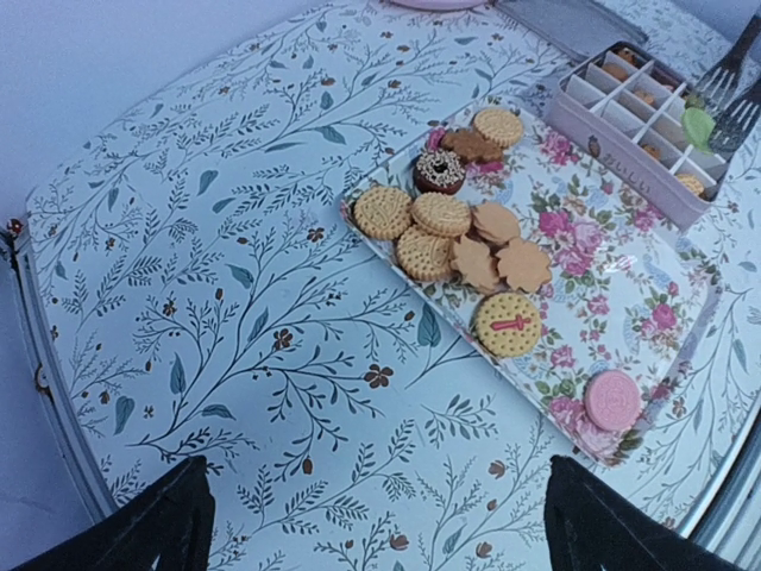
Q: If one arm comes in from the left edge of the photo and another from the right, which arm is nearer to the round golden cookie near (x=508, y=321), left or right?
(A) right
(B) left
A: A
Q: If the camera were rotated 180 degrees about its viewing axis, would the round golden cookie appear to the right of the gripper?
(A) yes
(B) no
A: B
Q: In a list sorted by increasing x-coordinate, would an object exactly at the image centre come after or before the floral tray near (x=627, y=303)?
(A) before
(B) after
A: A
